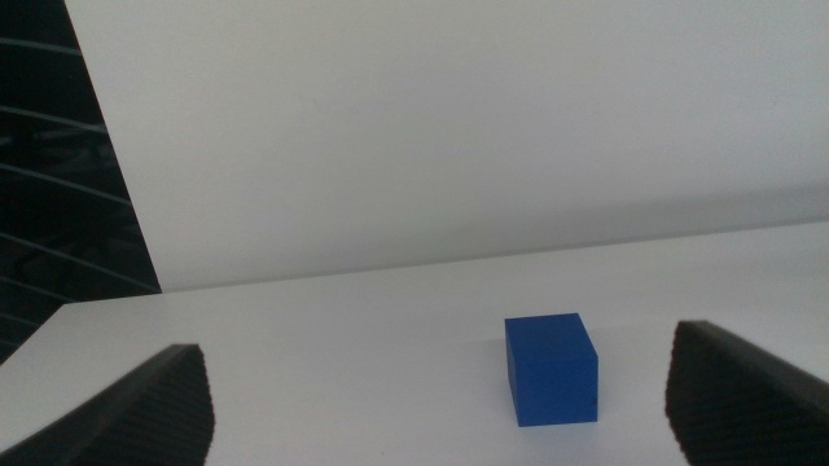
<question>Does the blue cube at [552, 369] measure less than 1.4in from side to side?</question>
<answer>No</answer>
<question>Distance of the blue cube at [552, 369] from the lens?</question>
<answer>About 353mm</answer>
